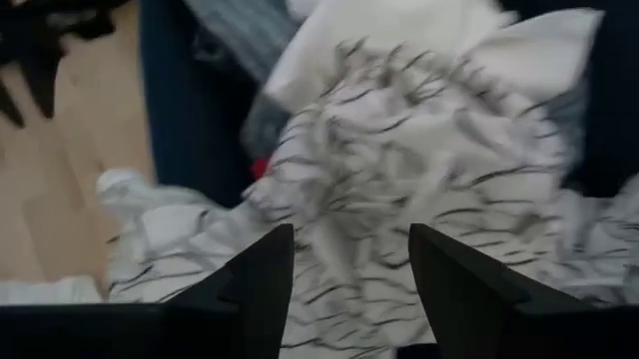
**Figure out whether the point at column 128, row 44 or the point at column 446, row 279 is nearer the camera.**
point at column 446, row 279

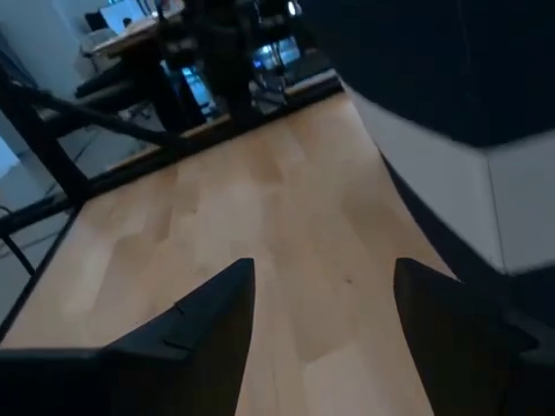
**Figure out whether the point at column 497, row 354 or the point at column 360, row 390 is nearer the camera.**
point at column 497, row 354

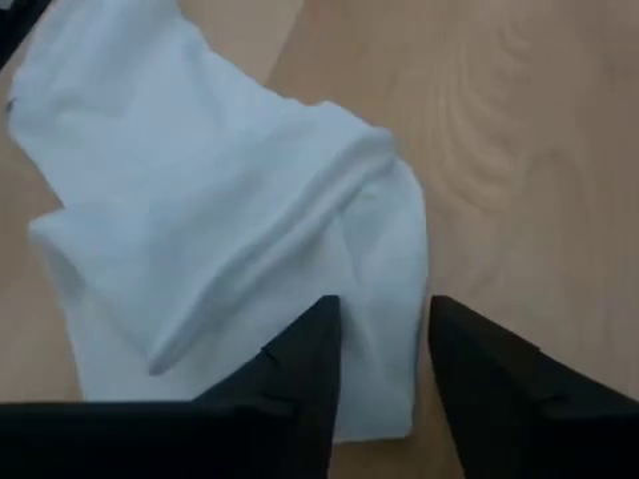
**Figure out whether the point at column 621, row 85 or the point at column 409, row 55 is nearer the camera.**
point at column 621, row 85

